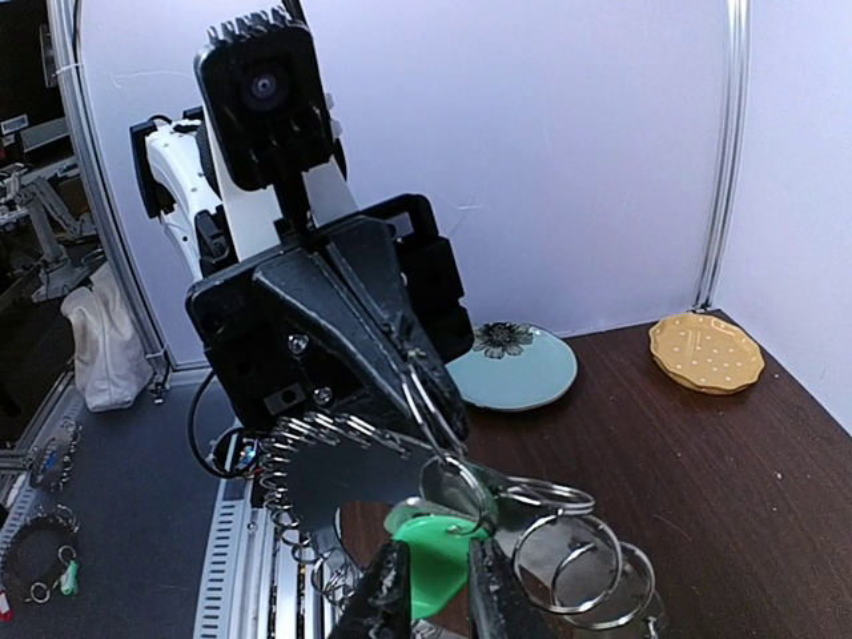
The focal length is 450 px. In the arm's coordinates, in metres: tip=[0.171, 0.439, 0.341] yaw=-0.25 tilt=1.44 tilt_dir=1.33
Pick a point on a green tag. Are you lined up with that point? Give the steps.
Green tag: at (439, 539)
Spot straight below the gripper: (439, 558)
Gap right in the image ≈ 0.001 m
Gap up in the image ≈ 0.001 m
Image right, in the arm's axes = (cos(yaw), sin(yaw)) = (cos(-0.25), sin(-0.25)) = (0.969, -0.247)
Image up, in the arm's axes = (-sin(yaw), cos(yaw)) = (0.247, 0.969)
Move = gap right × image right + gap up × image up = 0.001 × (0.969, -0.247) + 0.001 × (0.247, 0.969) = (0.001, 0.001) m
New position = tip + move = (0.171, 0.439) + (0.001, 0.001) = (0.172, 0.440) m
Distance to move = √(0.001² + 0.001²) = 0.001 m
Lined up (within 0.02 m)? 0.001 < 0.02, so yes
